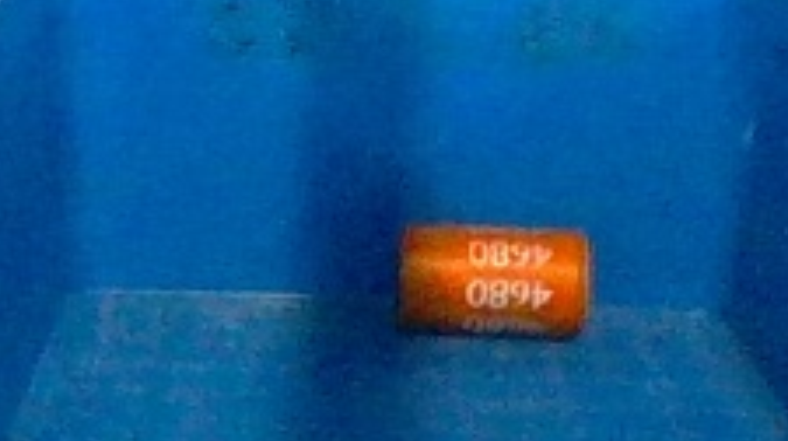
The span of the orange cap at x=485, y=281 along its longest direction is 0.077 m.
The true width of the orange cap at x=485, y=281 is 0.044 m.
